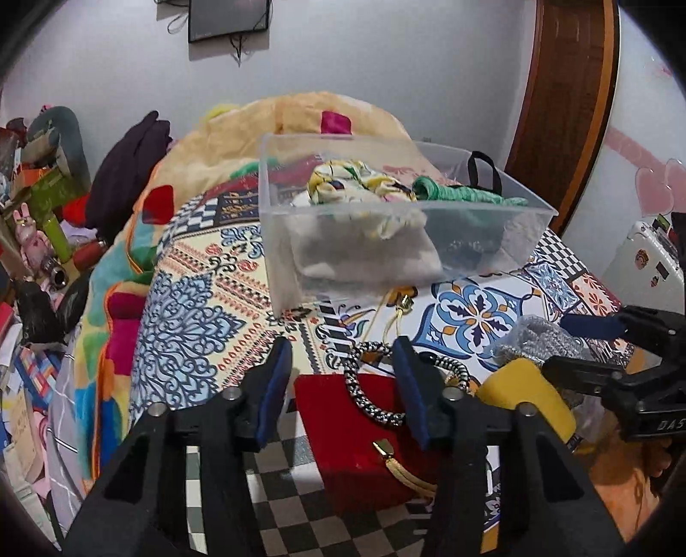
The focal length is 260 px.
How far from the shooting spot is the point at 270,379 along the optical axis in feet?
0.279

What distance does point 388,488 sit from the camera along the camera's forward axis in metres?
0.081

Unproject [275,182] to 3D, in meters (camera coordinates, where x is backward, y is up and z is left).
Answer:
(-0.258, 0.099, 0.071)

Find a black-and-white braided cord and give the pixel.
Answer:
[373, 407]

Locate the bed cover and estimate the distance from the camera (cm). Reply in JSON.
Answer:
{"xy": [206, 309], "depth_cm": 16.3}

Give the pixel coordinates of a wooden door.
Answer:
(562, 99)

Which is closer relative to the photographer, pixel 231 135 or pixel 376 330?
pixel 376 330

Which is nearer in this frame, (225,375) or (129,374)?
(225,375)

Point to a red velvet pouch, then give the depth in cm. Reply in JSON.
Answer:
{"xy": [343, 433], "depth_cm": 10.4}

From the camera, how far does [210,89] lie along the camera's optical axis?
968 millimetres

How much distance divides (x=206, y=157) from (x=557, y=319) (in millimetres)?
703

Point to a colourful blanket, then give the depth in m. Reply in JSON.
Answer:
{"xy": [124, 266], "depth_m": 0.350}

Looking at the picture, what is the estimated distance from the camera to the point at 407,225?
0.145 metres

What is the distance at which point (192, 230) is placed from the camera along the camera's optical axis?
0.225 metres

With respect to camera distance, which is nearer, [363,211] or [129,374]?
[363,211]

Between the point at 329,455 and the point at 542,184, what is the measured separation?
7.396 ft

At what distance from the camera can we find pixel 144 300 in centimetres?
29.5

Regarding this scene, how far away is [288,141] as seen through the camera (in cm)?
22.9

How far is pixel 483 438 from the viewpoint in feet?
0.172

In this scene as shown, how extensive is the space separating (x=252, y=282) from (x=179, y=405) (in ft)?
0.336

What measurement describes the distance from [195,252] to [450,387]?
0.214 meters

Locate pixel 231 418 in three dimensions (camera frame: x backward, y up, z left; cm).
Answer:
(-6.4, -4.2, 3.3)

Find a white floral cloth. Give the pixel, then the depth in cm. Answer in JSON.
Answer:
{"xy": [365, 189], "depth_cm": 16.2}
